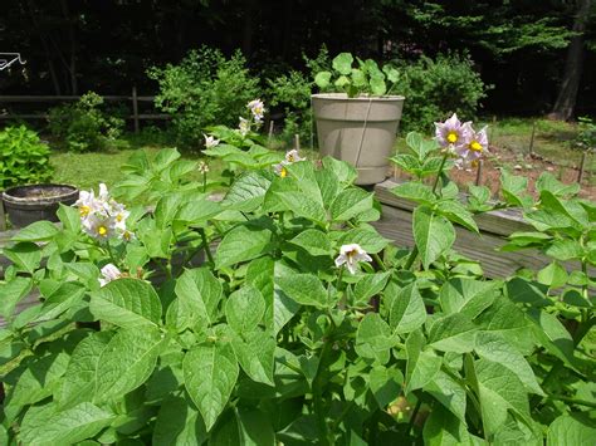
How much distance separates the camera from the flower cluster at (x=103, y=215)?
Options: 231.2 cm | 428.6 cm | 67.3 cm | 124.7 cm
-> 124.7 cm
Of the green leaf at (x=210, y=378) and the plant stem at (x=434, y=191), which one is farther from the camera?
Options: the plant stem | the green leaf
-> the plant stem
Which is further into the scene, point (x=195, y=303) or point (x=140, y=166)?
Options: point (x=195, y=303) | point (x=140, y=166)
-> point (x=140, y=166)
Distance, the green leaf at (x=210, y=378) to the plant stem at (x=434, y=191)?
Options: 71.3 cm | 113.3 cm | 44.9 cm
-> 44.9 cm
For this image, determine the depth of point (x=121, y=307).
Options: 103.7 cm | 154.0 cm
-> 103.7 cm
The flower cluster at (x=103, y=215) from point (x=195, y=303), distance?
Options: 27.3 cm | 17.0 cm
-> 27.3 cm
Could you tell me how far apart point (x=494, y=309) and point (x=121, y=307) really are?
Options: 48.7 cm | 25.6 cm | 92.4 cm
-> 48.7 cm
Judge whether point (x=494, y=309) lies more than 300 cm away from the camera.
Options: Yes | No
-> No
